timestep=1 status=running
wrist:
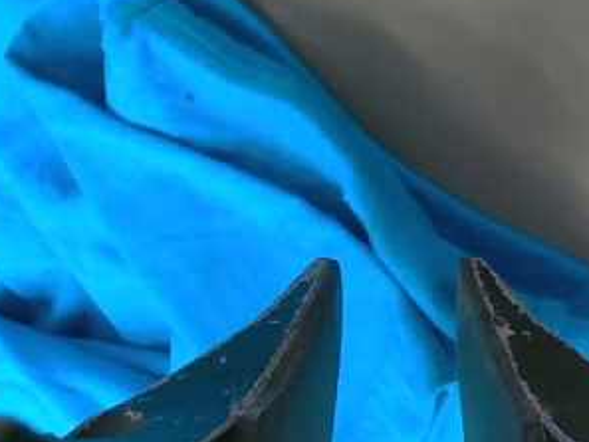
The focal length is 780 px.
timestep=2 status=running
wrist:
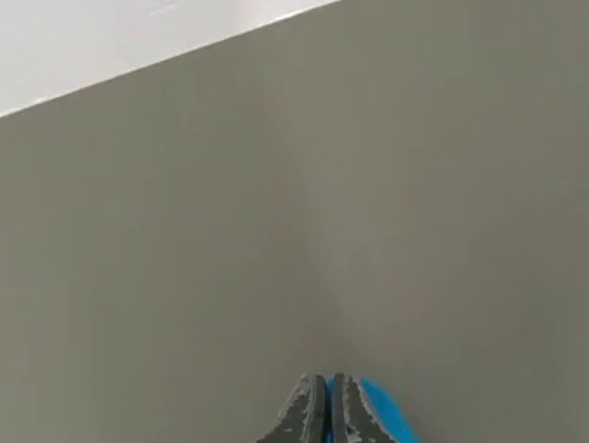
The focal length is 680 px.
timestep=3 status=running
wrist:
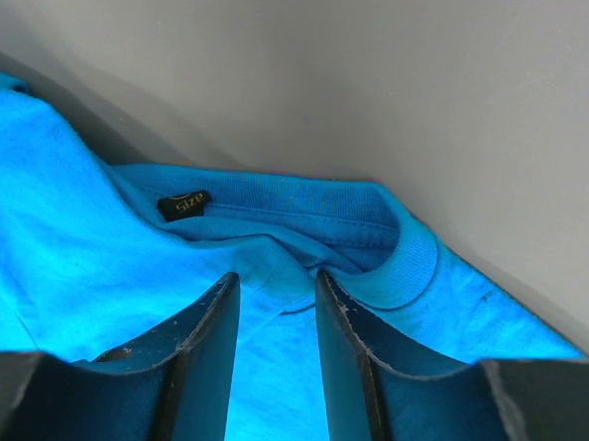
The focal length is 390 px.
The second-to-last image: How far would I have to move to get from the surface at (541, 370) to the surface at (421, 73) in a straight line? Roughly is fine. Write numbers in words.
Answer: fifteen centimetres
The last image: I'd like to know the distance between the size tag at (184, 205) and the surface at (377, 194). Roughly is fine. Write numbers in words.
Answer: seven centimetres
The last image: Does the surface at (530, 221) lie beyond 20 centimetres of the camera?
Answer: nope
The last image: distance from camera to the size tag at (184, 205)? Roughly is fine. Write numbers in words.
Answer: fourteen centimetres
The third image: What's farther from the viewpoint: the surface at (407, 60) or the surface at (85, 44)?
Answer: the surface at (85, 44)
